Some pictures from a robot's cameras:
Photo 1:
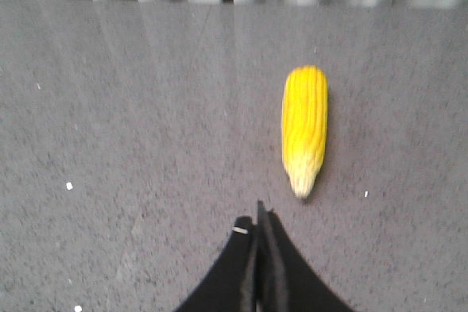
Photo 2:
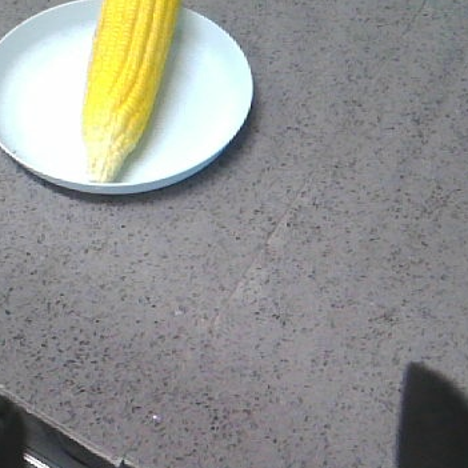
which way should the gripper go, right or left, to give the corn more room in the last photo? Right
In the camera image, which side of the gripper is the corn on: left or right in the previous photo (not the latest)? Right
